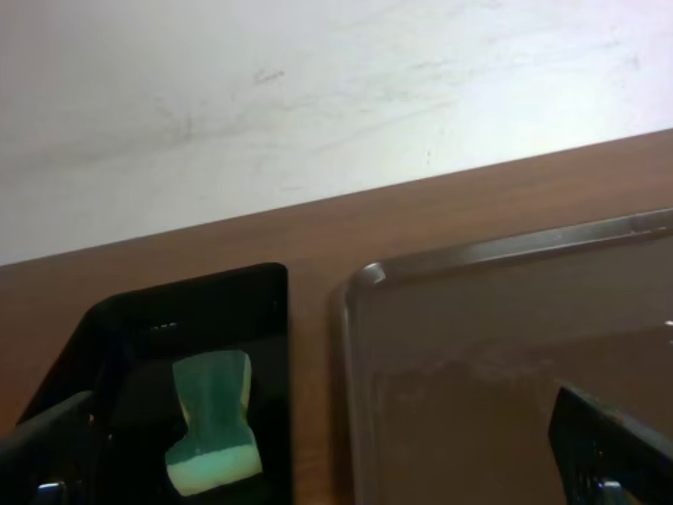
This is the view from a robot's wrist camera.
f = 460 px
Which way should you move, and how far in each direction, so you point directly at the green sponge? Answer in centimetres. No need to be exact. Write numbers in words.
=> Seven centimetres left, fifteen centimetres down
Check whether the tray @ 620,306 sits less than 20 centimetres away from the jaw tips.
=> No
